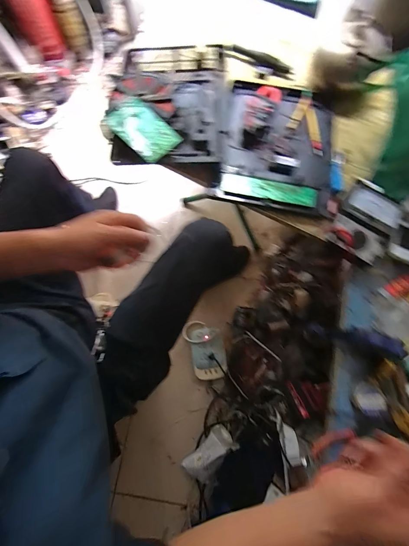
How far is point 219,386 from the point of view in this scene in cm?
90.0

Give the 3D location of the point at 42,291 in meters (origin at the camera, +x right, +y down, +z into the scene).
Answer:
(-0.350, 0.039, 0.544)

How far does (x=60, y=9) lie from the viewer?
3.654 feet

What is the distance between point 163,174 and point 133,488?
3.748ft

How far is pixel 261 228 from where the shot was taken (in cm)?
105.9

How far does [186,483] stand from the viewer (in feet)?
2.746

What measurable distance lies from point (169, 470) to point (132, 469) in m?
0.126

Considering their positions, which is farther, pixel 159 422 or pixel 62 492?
pixel 159 422

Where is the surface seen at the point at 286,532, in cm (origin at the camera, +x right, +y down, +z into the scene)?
(9.4, 29.6, 28.8)

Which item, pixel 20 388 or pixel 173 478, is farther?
pixel 173 478

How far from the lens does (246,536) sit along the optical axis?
309 millimetres

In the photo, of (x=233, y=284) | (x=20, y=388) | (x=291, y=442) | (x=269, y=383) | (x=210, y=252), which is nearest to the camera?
(x=20, y=388)

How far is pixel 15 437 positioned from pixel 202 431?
0.782 m

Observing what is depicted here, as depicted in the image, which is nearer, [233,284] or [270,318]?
[270,318]

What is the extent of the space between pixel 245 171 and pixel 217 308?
1.805 feet

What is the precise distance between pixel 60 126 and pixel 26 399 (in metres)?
1.361

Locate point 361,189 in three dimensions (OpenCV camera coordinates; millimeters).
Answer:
(352, -187, 567)

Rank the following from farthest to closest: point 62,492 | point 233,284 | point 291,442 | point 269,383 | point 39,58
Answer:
point 39,58, point 233,284, point 269,383, point 291,442, point 62,492

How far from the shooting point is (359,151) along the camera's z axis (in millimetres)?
638

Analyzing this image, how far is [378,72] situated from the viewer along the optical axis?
0.630 meters

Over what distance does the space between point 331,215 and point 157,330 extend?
464 mm

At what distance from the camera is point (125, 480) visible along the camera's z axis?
848mm

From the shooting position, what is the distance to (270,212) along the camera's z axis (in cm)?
59.0
